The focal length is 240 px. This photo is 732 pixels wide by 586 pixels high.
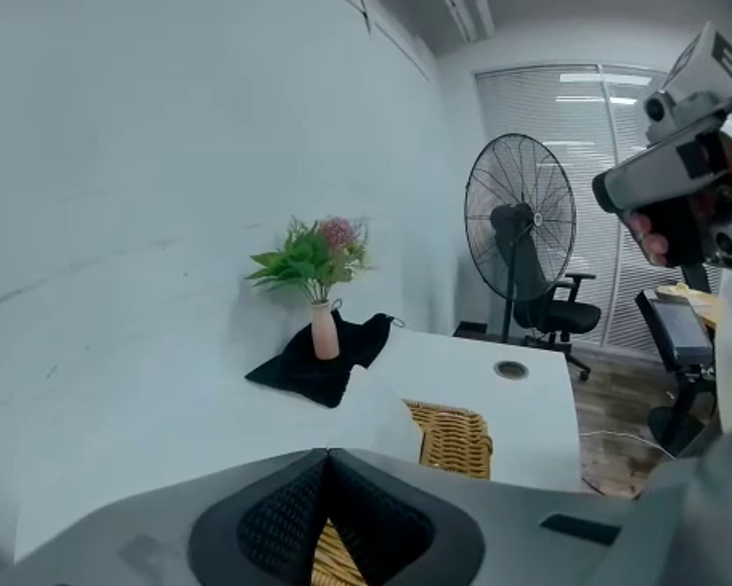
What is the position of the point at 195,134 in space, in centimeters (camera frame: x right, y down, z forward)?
(-30.8, -32.2, 36.1)

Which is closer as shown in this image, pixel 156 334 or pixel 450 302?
pixel 156 334

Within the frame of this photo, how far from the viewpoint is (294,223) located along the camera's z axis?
53.7cm

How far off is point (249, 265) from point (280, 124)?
37.4 centimetres

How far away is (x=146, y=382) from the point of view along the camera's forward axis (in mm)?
291

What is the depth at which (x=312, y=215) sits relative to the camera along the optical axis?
2.102 feet

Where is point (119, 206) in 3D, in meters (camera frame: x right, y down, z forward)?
(-0.376, -0.157, 0.261)

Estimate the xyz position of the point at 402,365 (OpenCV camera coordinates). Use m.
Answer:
(0.077, 0.147, 0.487)

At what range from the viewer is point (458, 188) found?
2.134 metres

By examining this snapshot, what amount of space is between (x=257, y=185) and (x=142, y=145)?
9.75 inches

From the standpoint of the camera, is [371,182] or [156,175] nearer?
[156,175]

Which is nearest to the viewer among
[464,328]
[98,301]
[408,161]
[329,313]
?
[98,301]

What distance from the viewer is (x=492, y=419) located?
0.316m

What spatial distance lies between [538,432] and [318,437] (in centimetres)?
31.4

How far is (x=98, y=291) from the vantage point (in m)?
0.236

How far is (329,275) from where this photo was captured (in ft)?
1.705

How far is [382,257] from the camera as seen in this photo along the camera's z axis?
979 mm

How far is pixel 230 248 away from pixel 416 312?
3.505 ft

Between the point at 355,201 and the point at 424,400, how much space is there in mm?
663

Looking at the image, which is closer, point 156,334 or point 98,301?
point 98,301

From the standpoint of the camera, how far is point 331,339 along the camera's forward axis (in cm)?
52.8

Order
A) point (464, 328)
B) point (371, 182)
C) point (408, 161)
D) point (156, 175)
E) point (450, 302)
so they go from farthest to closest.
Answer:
1. point (464, 328)
2. point (450, 302)
3. point (408, 161)
4. point (371, 182)
5. point (156, 175)

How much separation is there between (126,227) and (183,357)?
251mm
